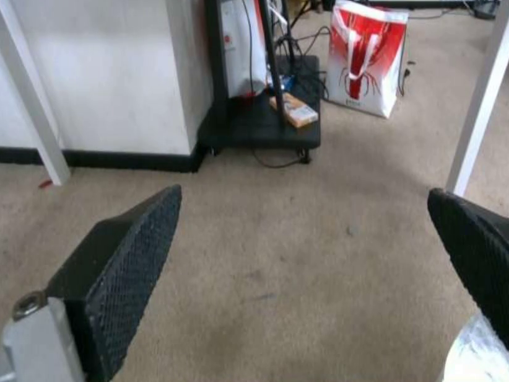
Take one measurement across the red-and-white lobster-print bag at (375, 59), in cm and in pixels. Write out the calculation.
True size ≈ 28.0 cm
Opposite edges: (329, 53), (400, 63)
Size in the image = sqrt((400 - 329)^2 + (63 - 53)^2) = 72 px
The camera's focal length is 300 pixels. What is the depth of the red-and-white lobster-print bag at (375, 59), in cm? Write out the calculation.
Depth = focal length * true size / size in the image = 300 * 28.0 / 72 = 116.7 cm
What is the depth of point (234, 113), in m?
1.095
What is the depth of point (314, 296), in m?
0.671
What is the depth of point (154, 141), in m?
0.962
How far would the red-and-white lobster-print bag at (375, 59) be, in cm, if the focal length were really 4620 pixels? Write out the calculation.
Depth = focal length * true size / size in the image = 4620 * 28.0 / 72 = 1796.7 cm
